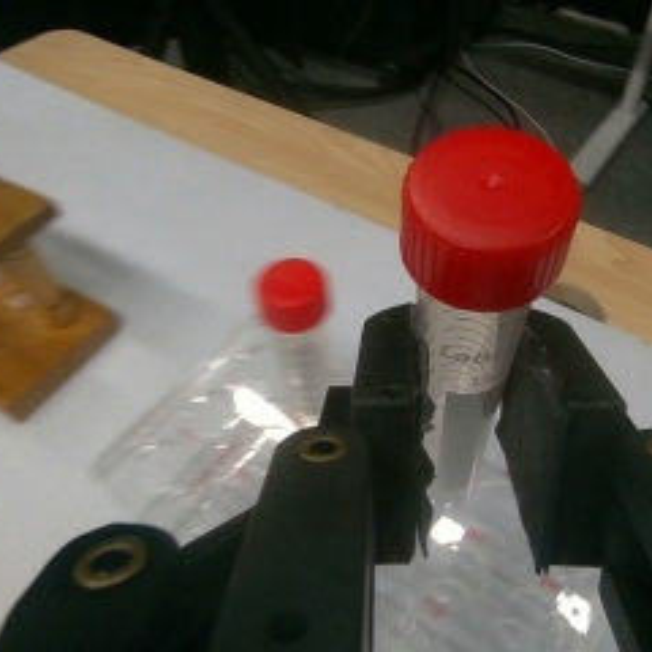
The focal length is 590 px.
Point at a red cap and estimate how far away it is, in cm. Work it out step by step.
Position in the image: (292, 281)
Endpoints: (287, 259), (296, 332)
Apparent span = sqrt((296 - 287)**2 + (332 - 259)**2) = 74 px
True span ~ 2.1 cm
Depth = focal length * true span / apparent span = 590 * 2.1 / 74 = 16.7 cm
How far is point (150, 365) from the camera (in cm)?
29.9
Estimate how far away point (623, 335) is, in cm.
31.9
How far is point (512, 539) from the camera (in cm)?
17.8
